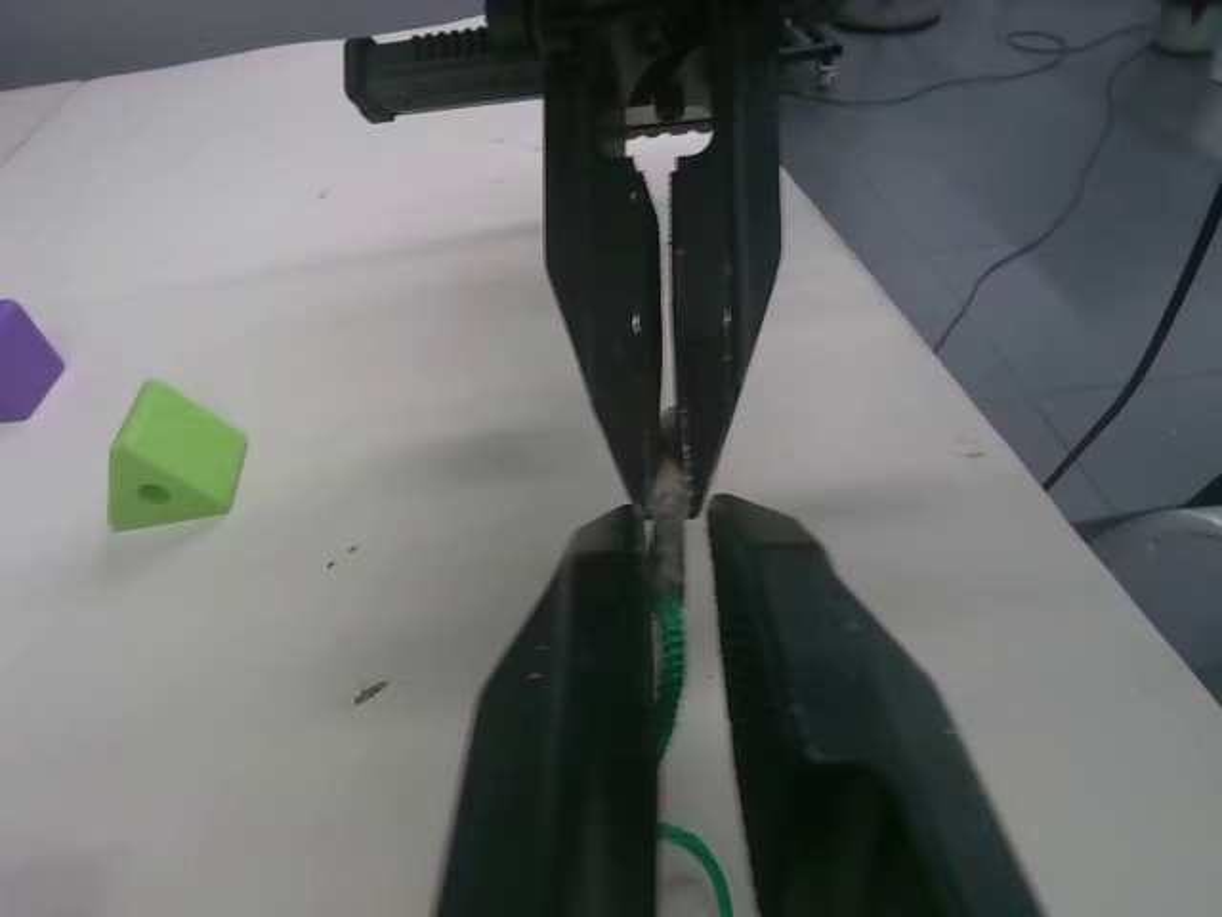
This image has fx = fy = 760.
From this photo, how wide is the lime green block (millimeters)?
35 millimetres
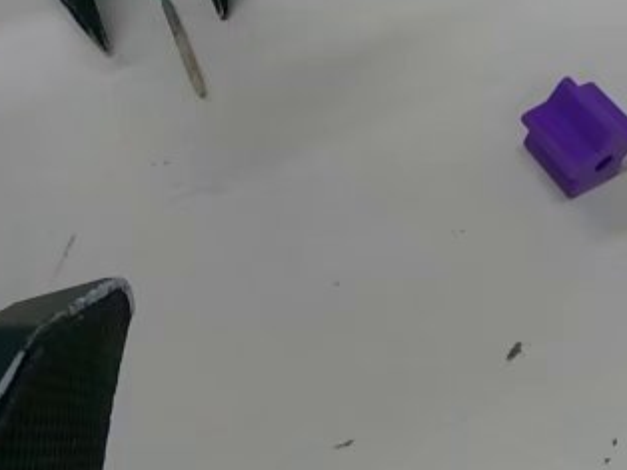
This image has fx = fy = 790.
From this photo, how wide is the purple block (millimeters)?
32 millimetres
